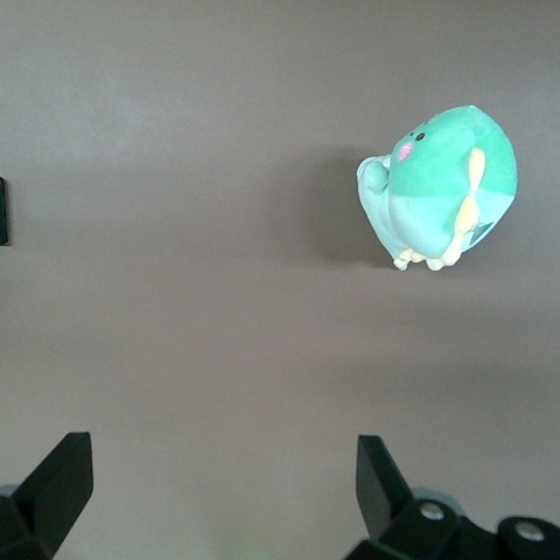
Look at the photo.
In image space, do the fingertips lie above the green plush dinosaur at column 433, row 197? no
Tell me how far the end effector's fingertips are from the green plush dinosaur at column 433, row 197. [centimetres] 28.1 centimetres
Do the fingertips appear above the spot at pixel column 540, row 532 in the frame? yes
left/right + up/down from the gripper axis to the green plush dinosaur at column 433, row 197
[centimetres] right 15.4 centimetres; up 10.4 centimetres
